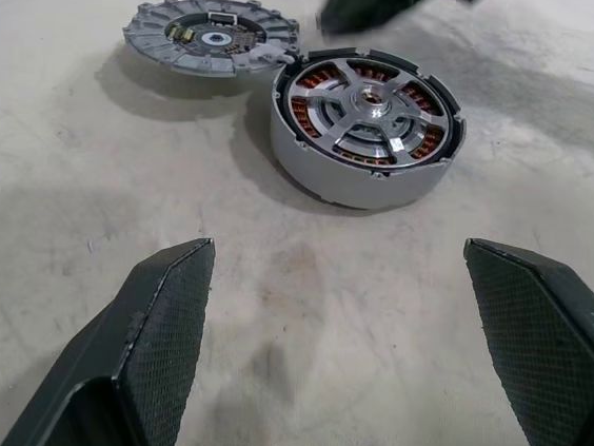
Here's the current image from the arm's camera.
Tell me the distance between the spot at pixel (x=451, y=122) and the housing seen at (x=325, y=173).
5.9 centimetres.

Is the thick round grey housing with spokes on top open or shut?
Open

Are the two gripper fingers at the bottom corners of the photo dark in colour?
Yes, they're black

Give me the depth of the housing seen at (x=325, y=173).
14.1 centimetres.

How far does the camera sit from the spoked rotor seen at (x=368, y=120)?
15.2 centimetres.

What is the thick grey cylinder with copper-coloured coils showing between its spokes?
An electric motor

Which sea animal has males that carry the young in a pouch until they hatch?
The seahorse

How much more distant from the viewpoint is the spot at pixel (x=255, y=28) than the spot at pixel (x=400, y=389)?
6.7 centimetres.

